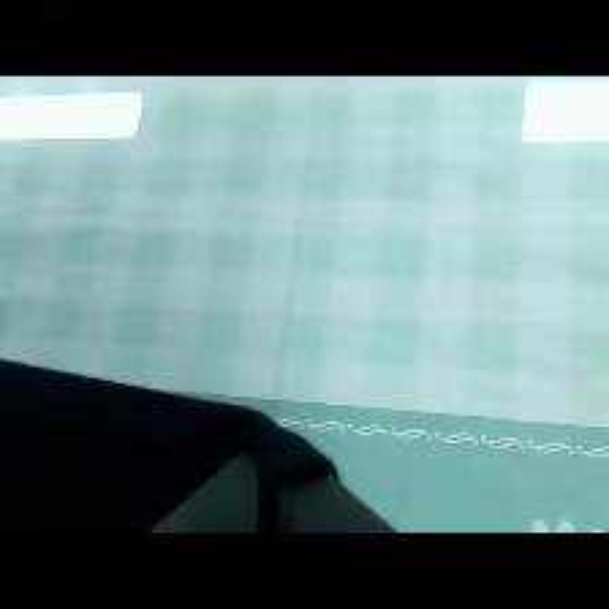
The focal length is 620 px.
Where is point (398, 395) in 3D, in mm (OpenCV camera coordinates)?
(113, 48, 524)

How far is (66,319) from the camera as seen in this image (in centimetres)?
61.5

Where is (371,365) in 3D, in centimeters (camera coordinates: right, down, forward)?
(9.2, 2.4, 53.6)

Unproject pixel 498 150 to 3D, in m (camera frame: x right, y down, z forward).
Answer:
(0.213, -0.171, 0.568)

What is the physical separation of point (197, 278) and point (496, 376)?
28.3 centimetres

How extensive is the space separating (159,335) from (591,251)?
0.39 metres

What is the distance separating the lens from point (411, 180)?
1.901ft

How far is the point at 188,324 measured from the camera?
586mm

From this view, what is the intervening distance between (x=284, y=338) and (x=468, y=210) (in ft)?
0.66

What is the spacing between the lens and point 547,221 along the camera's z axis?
0.54m

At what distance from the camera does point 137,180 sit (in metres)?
0.64

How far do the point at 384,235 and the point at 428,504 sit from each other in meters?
0.24

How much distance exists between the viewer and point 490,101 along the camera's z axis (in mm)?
584

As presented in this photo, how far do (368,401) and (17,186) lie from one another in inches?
17.28

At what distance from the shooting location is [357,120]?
2.000ft

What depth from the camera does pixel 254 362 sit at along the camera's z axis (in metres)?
0.56

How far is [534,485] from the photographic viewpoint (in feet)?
1.58

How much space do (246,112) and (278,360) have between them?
0.878ft
